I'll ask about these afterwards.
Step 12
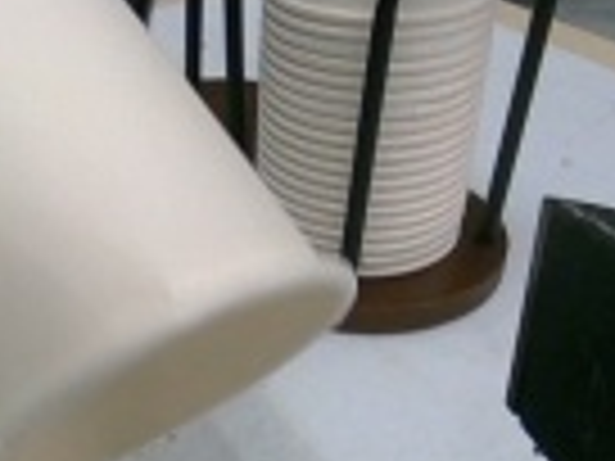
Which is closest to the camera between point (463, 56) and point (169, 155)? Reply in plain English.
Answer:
Point (169, 155) is nearer the lens.
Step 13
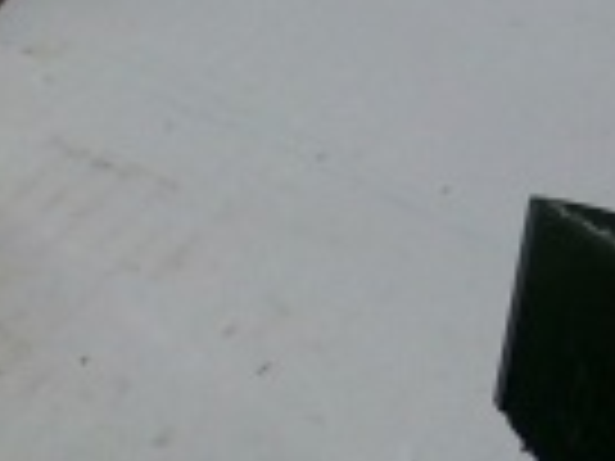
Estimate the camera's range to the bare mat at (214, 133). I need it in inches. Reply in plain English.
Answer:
Its depth is about 12.5 in.
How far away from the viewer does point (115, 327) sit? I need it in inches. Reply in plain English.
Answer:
Roughly 9.8 in from the viewpoint.
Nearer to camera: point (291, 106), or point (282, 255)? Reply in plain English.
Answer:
That's point (282, 255).
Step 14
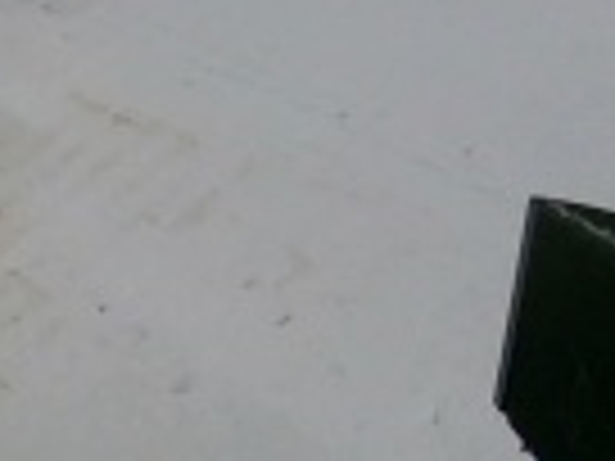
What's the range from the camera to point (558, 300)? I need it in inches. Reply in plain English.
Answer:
The camera is 4.2 in from point (558, 300).
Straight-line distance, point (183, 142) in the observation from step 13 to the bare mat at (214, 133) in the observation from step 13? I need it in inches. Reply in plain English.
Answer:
About 0.4 in.
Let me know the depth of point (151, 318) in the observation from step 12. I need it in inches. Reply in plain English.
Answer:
It's 4.3 in away.
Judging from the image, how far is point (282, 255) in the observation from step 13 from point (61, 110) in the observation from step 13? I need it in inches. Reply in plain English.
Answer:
Approximately 3.9 in.
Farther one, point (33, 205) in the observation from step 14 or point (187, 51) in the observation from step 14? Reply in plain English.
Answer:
That would be point (187, 51) in the observation from step 14.
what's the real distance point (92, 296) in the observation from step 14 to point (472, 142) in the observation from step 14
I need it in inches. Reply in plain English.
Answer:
About 4.9 in apart.
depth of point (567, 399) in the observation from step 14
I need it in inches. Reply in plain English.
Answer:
About 4.2 in.
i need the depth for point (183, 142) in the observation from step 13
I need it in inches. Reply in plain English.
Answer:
Approximately 12.3 in.
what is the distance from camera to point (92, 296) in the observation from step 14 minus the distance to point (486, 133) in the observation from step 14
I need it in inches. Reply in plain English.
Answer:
Looks like -2.6 in.
